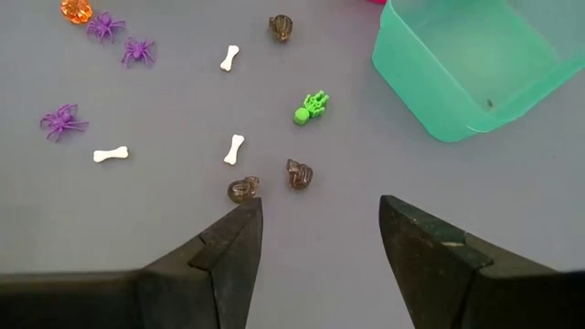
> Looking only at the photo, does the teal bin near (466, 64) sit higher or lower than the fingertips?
In the photo, the teal bin near (466, 64) appears higher than the fingertips.
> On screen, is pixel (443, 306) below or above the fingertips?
In the shot, pixel (443, 306) is below the fingertips.
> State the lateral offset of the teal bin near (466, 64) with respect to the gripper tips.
From here, 157 mm to the right.
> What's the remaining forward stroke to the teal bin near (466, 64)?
201 mm.
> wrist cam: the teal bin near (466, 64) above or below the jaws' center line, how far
Moving 47 mm up aligns it.
